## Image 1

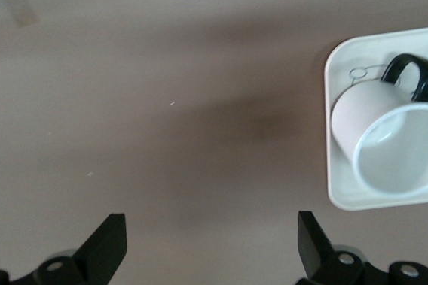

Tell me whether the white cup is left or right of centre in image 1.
right
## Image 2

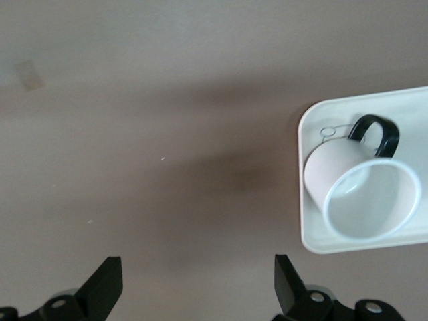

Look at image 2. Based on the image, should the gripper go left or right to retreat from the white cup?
left
